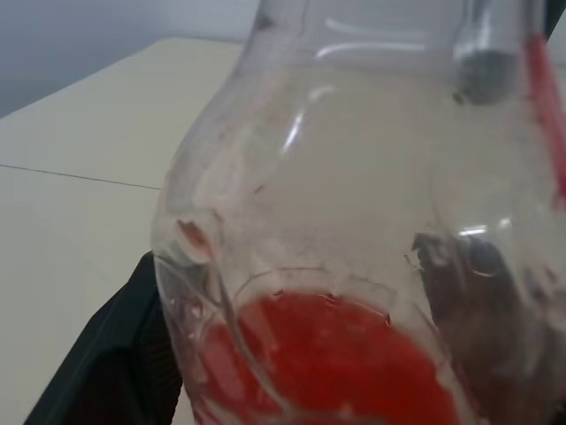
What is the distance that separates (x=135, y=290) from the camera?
0.067 m

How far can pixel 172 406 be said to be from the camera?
74 millimetres

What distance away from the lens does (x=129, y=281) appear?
70 mm

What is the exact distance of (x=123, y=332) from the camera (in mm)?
62

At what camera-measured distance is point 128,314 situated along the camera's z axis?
64 millimetres

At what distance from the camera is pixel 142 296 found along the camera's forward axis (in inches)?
2.55
